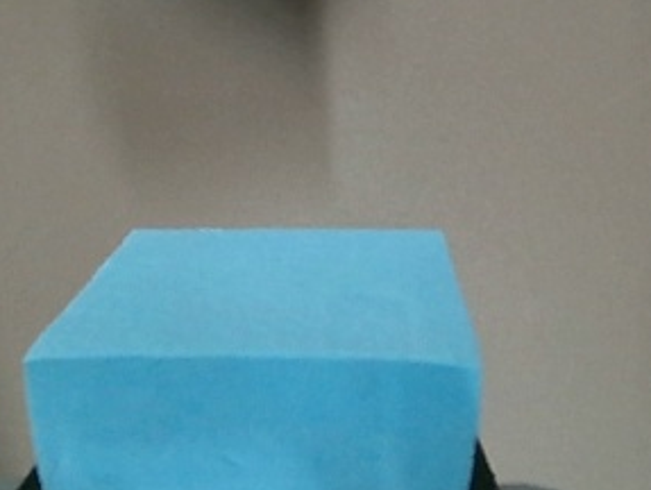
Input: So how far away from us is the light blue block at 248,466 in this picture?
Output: 0.121 m
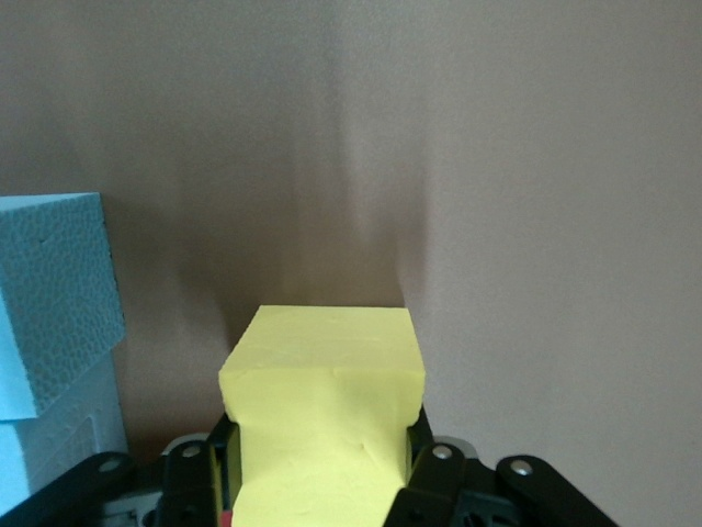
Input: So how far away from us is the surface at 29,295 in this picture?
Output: 0.121 m
